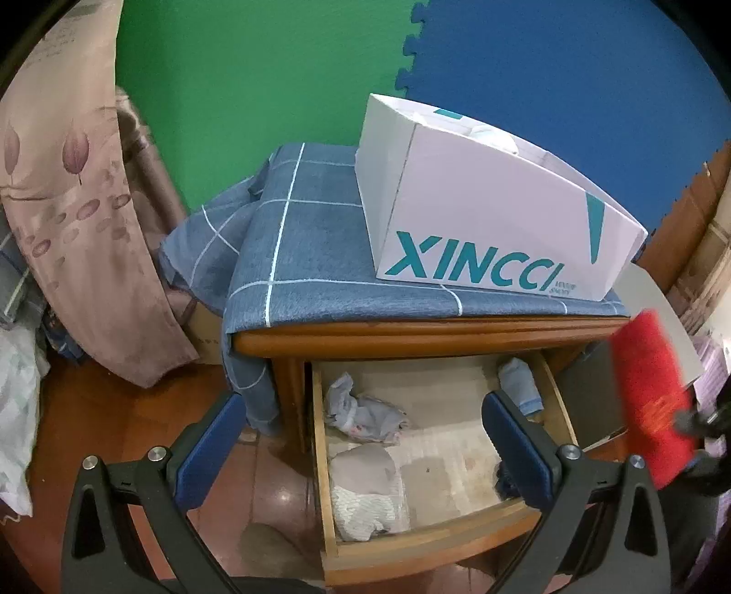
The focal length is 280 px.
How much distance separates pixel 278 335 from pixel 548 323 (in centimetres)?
22.4

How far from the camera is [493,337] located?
8.06 inches

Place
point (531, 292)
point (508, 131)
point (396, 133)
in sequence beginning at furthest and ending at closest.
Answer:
point (508, 131) > point (531, 292) > point (396, 133)

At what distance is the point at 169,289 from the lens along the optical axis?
17.91 inches

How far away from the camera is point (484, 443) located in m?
0.356

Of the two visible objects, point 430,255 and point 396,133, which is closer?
point 396,133

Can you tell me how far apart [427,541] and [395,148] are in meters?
0.344

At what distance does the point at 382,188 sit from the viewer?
193 mm

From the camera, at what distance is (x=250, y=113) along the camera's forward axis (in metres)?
0.413

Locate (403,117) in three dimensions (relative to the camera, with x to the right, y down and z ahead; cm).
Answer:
(2.4, -11.6, 13.9)

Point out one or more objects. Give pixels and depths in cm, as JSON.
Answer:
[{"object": "light blue roll", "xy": [521, 384], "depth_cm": 38.2}, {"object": "white box", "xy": [494, 205], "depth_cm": 16.1}, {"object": "checked cloth", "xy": [297, 238], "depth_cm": 22.2}]

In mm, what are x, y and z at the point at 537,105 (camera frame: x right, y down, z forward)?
(359, -423, 379)

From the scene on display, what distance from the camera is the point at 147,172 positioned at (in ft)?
1.353

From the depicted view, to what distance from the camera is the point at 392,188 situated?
0.541 feet

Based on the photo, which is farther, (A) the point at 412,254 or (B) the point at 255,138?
(B) the point at 255,138

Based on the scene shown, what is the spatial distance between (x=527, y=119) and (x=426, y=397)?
0.583 m

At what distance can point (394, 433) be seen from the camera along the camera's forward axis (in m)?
0.330

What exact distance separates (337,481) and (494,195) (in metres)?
0.287
